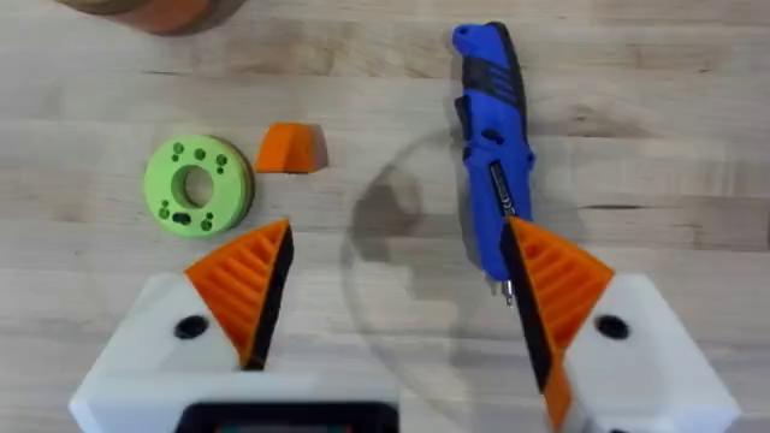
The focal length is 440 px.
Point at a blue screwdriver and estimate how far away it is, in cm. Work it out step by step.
Position in the image: (492, 144)
Edge pixels: (464, 161), (532, 152)
Apparent size = sqrt((532 - 464)^2 + (161 - 152)^2) = 69 px
True size: about 5.3 cm
Depth = focal length * true size / apparent size = 440 * 5.3 / 69 = 33.8 cm
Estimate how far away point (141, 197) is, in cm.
39.8
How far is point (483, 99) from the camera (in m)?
0.34
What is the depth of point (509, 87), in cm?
33.6
